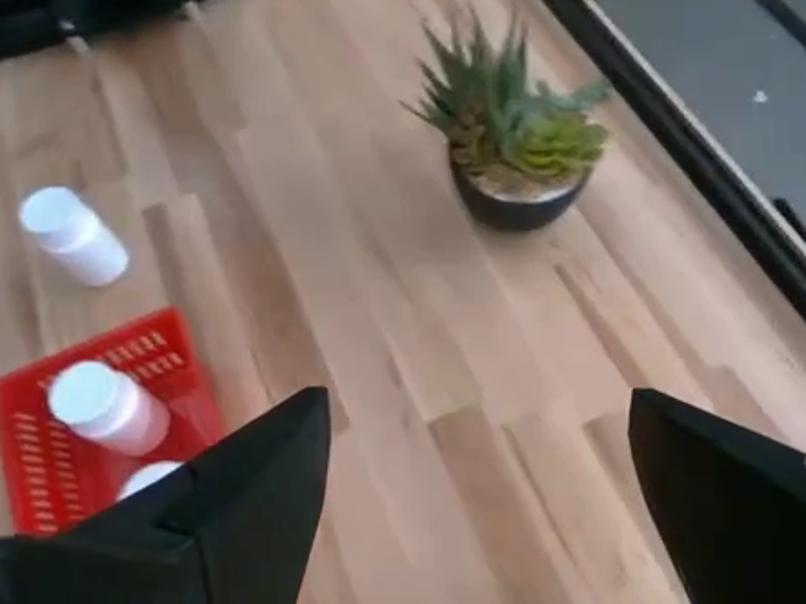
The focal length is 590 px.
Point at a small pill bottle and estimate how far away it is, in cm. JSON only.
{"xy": [100, 401], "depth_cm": 31.9}
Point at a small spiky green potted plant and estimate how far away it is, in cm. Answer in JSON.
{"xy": [524, 140], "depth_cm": 39.3}
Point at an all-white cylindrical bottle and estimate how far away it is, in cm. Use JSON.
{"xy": [64, 224], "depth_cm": 37.4}
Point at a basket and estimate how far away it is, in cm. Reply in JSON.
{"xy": [64, 472], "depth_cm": 35.5}
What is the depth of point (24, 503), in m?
0.31
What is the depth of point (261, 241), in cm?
44.9
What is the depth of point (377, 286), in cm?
43.0
